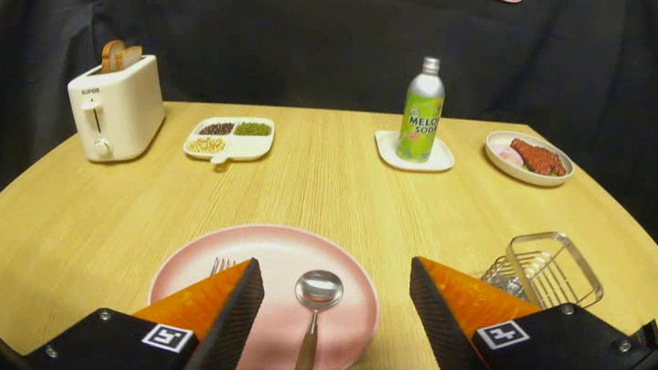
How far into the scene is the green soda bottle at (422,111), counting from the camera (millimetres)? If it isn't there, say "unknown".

445

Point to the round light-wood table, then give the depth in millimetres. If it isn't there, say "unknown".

(90,231), 306 millimeters

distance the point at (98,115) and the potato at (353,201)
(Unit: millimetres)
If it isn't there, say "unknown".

unknown

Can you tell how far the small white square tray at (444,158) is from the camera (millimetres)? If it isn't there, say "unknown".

511

